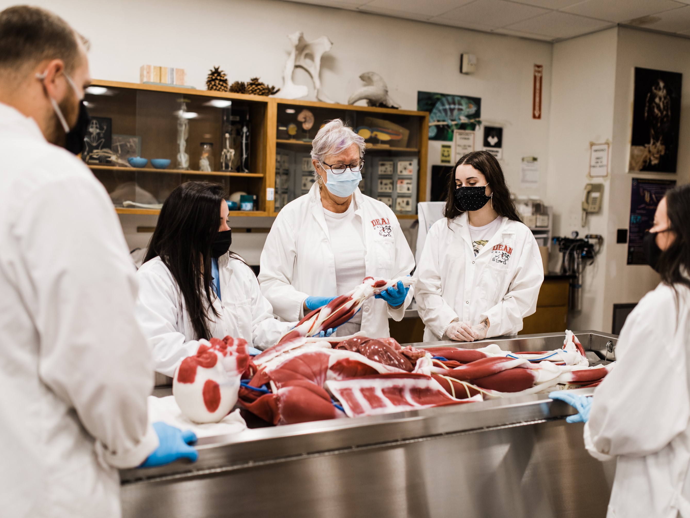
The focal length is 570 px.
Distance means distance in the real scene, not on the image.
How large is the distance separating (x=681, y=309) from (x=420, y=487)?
2.41 feet

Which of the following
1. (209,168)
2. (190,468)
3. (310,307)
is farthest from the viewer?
(209,168)

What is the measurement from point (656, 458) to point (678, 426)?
124 millimetres

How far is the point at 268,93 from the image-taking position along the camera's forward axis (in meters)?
4.29

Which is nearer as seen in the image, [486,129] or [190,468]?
[190,468]

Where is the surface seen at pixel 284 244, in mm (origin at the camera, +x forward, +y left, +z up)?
(2680, 285, 67)

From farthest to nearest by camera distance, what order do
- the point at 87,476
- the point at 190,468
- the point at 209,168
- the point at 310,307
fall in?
1. the point at 209,168
2. the point at 310,307
3. the point at 190,468
4. the point at 87,476

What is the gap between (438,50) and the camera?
517 centimetres

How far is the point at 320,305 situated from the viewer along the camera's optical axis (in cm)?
240

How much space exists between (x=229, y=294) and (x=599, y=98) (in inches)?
170

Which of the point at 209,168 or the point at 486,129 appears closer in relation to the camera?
the point at 209,168

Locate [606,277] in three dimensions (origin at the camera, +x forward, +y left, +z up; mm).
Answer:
(5138, -2314, -159)

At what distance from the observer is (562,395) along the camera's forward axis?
1612 mm

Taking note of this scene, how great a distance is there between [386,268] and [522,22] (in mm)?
3341

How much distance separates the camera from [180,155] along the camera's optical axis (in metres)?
4.09

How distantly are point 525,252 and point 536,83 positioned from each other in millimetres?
3586

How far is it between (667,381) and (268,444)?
858 mm

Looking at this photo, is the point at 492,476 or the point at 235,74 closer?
the point at 492,476

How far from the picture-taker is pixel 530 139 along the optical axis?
564 centimetres

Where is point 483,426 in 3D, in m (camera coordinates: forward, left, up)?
(1.52, -0.36, -0.44)

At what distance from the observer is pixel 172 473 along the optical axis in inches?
47.4

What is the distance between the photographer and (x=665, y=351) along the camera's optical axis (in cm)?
120

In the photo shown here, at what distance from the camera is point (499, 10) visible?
15.3 feet
